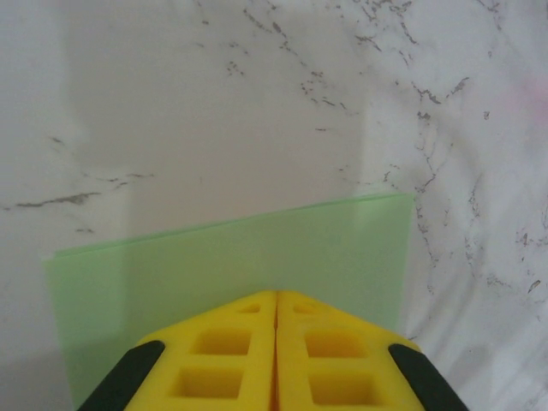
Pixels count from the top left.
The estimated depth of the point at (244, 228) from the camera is 0.083 m.
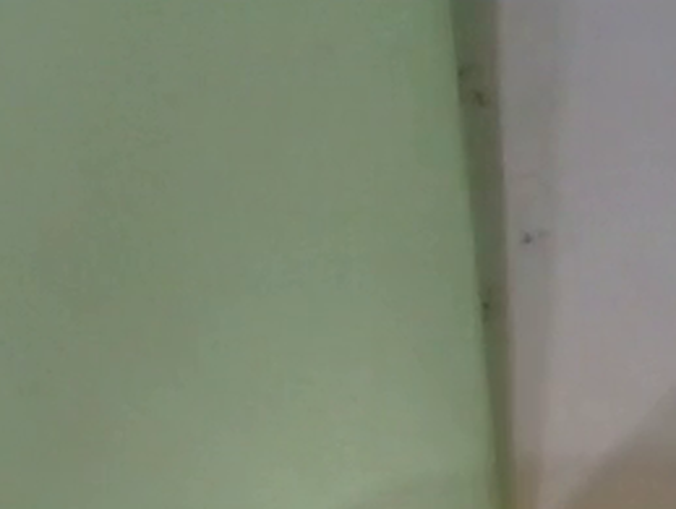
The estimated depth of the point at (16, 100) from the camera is 0.107 m.
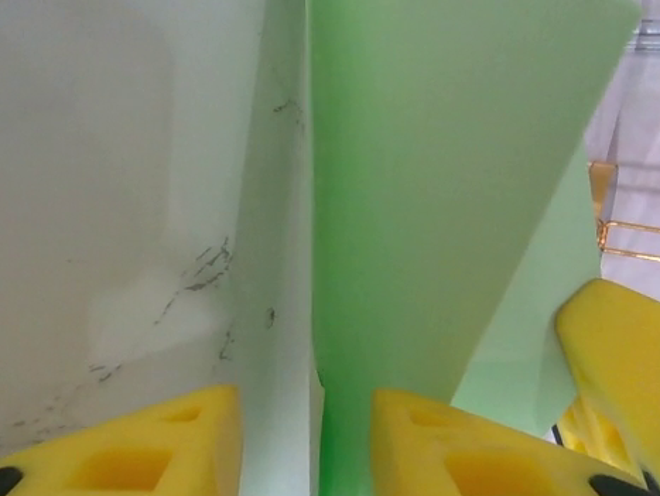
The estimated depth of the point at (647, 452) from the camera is 0.107 m.
